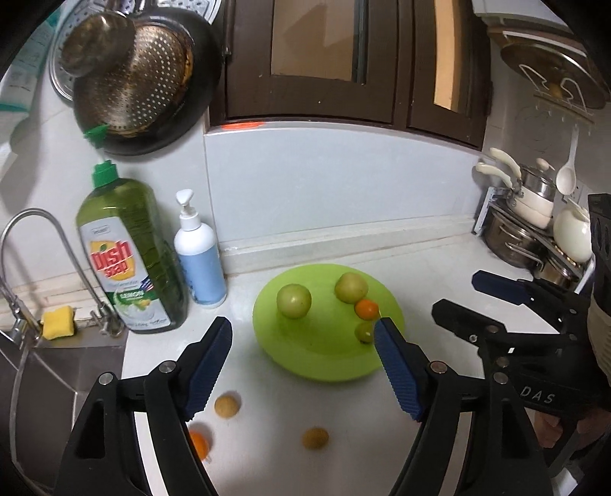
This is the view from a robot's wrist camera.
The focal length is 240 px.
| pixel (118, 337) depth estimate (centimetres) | 29.5 |
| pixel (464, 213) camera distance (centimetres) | 57.1 |
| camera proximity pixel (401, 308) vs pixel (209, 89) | pixel (209, 89) |
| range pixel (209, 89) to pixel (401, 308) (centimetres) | 44.3 |
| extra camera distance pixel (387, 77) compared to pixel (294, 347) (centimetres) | 5.8 |
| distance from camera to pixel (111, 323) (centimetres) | 28.6 |
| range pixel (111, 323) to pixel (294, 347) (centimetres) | 30.9 |
